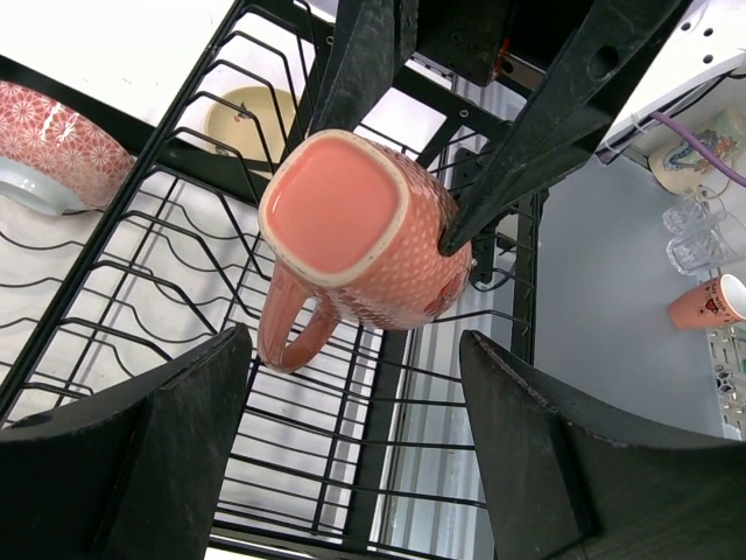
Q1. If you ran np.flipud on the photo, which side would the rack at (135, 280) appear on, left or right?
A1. left

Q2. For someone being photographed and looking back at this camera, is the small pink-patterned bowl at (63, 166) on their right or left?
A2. right

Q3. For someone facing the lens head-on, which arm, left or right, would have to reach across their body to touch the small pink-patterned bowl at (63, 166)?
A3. left

